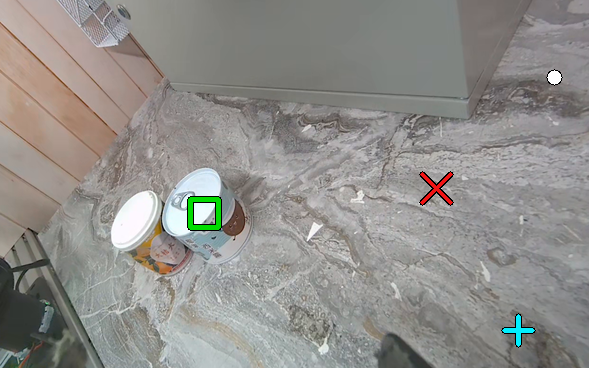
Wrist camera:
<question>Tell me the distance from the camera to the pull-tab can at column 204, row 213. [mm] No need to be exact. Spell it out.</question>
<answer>two hundred eighty-eight millimetres</answer>
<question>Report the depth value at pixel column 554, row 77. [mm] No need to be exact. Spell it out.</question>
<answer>two hundred ninety-eight millimetres</answer>
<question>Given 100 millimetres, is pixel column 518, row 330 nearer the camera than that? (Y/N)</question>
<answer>N</answer>
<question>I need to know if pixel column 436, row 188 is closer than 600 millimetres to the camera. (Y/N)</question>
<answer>Y</answer>
